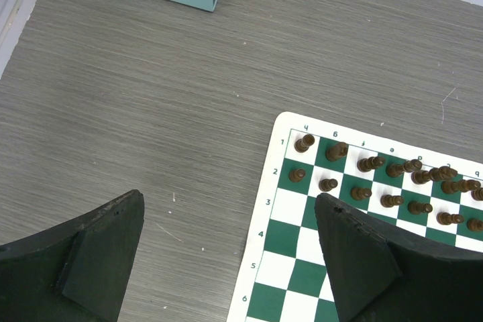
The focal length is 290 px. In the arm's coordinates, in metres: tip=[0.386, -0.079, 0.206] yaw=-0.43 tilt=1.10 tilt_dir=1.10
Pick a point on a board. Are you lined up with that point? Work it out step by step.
Board: at (282, 293)
Where the gripper would land, going straight down: (217, 215)
Gap right in the picture ≈ 0.072 m
Gap up in the picture ≈ -0.086 m
Picture right, in the arm's axes = (cos(yaw), sin(yaw)) = (cos(-0.43), sin(-0.43)) = (0.909, -0.417)
Picture up, in the arm's axes = (-sin(yaw), cos(yaw)) = (0.417, 0.909)
Move = gap right · picture right + gap up · picture up = 0.072 · (0.909, -0.417) + (-0.086) · (0.417, 0.909) = (0.030, -0.108) m
Target = tip + move = (0.386, -0.079) + (0.030, -0.108) = (0.416, -0.187) m
Distance to move = √(0.030² + (-0.108)²) = 0.112 m
Lined up (within 0.02 m)? 0.112 ≥ 0.02, so no
